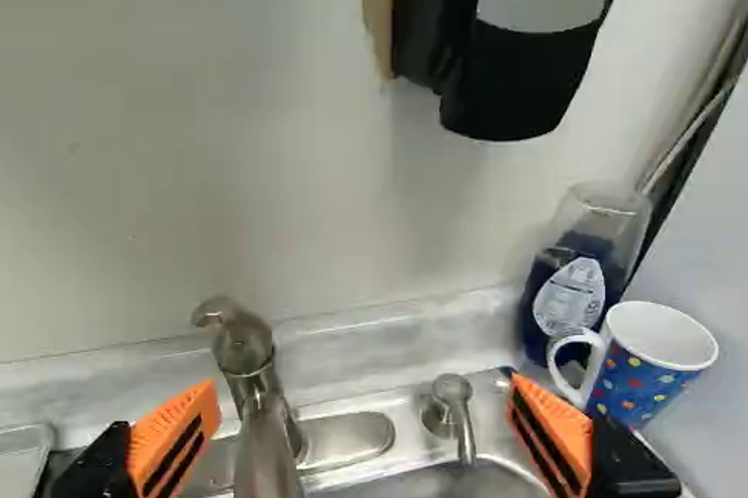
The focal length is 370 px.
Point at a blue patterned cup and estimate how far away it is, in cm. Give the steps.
Location: (650, 348)
Edge pixels: (603, 327), (671, 400)
Apparent size = sqrt((671 - 603)^2 + (400 - 327)^2) = 100 px
Real size: about 8.6 cm
Depth = focal length * real size / apparent size = 370 * 8.6 / 100 = 31.8 cm
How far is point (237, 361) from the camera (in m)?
0.28
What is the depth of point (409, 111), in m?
0.30
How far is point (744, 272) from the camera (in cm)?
29.8
